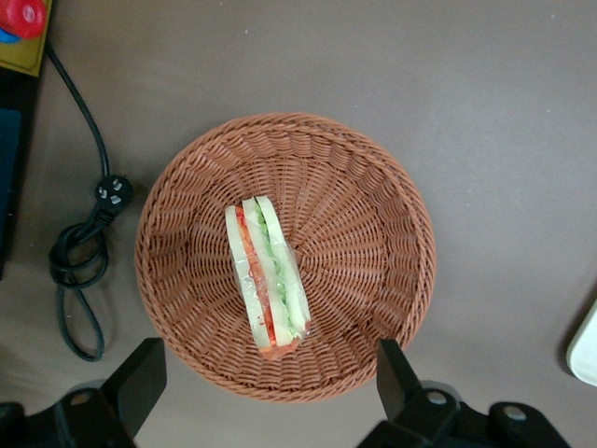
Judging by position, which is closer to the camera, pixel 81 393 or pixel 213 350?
pixel 81 393

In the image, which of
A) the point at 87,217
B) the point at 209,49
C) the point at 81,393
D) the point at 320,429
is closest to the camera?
the point at 81,393

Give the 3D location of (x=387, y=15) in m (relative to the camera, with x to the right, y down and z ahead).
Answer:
(0.086, -0.211, 0.356)

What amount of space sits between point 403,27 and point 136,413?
38.7 centimetres

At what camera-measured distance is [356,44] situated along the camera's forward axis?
362 millimetres

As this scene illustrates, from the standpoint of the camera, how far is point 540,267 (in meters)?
0.400

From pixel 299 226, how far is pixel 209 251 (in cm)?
10.3

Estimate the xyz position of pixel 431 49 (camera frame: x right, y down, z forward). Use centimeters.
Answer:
(13.1, -18.0, 36.1)

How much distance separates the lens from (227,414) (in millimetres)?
444

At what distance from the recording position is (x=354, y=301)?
15.58 inches

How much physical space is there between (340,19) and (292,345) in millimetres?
313

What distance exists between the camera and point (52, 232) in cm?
40.4

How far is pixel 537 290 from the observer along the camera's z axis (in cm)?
40.5

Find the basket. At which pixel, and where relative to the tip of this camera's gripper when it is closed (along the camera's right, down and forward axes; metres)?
(373, 178), offset (0.082, -0.101, 0.185)

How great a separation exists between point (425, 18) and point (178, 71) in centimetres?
25.4

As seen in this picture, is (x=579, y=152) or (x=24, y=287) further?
(x=24, y=287)

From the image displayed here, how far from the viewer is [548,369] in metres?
0.423

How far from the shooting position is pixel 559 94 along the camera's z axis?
366 mm
